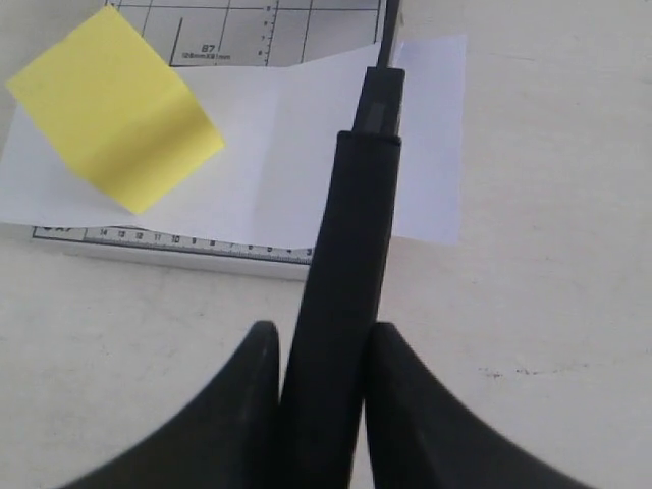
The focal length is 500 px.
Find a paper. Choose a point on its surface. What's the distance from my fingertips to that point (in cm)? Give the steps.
Where the fingertips would meet: at (321, 359), depth ≈ 12.1 cm
Paper: at (123, 121), depth ≈ 21.5 cm
Forward = object depth - fingertip depth = 21.5 - 12.1 = 9.4 cm
Right of the fingertips ≈ -8.4 cm
Down from the fingertips ≈ -7.4 cm
Total distance = sqrt(forward^2 + right^2 + down^2) = sqrt(9.4^2 + (-8.4)^2 + (-7.4)^2) = 14.6 cm
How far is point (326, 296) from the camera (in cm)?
11.3
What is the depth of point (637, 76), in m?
0.290
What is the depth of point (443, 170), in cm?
28.3
